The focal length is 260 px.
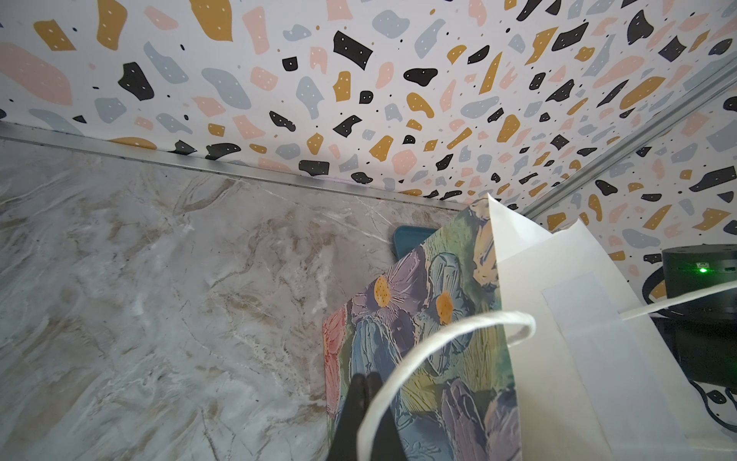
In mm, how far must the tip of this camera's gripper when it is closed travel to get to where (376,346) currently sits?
128

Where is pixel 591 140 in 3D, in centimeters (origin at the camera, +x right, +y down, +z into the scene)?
(50.5, -21.5, 57.3)

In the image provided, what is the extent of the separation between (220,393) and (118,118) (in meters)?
0.35

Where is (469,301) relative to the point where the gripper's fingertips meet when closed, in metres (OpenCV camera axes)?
(0.057, -0.021, 0.044)

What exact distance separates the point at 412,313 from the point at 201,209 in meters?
0.32

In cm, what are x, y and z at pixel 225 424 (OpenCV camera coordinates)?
(-13.9, 17.0, 25.8)

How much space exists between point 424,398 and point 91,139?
489mm

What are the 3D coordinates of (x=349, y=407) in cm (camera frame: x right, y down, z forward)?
(-0.4, 4.5, 7.6)

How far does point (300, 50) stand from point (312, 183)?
0.19m

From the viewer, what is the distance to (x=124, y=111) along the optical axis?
33.1 centimetres

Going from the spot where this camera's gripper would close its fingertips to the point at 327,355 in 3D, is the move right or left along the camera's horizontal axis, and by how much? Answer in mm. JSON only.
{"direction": "left", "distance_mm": 45}

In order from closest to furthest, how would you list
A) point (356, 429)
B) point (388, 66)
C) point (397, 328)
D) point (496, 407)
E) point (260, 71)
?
1. point (356, 429)
2. point (496, 407)
3. point (397, 328)
4. point (260, 71)
5. point (388, 66)

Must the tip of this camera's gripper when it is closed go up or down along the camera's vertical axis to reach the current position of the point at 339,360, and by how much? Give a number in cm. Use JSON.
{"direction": "down", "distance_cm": 6.8}

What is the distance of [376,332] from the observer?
0.732 feet

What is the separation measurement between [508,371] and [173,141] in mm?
474

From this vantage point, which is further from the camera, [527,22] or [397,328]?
[527,22]

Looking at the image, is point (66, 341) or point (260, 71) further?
point (260, 71)

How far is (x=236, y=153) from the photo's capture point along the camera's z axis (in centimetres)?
41.7

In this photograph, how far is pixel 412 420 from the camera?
0.16 m

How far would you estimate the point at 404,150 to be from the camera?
492 mm

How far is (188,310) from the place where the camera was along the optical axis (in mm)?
289

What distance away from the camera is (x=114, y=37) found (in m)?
0.27

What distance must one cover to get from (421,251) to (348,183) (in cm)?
36.5

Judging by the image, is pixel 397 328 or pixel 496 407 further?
pixel 397 328

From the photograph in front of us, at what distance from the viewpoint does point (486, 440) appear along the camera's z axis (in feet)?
0.37

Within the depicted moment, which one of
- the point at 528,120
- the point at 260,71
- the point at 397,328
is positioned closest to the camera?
the point at 397,328

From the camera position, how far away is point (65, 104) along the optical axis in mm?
310
